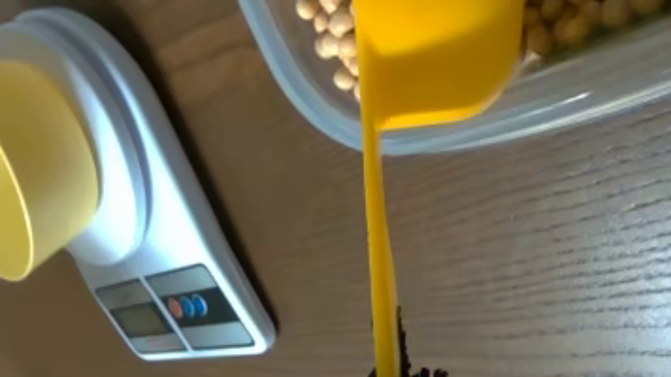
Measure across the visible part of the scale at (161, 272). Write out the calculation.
True span ≈ 21.5 cm
Edge pixels: (30, 12), (205, 356)
Span in pixels = sqrt((205 - 30)^2 + (356 - 12)^2) = 386 px
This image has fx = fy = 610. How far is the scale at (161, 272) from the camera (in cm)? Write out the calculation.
Depth = focal length * true span / span in pixels = 610 * 21.5 / 386 = 34.0 cm
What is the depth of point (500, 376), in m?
0.266
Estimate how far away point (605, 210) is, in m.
0.210
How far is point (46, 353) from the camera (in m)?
0.584
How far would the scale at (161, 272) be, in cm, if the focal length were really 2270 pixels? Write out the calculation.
Depth = focal length * true span / span in pixels = 2270 * 21.5 / 386 = 126.4 cm
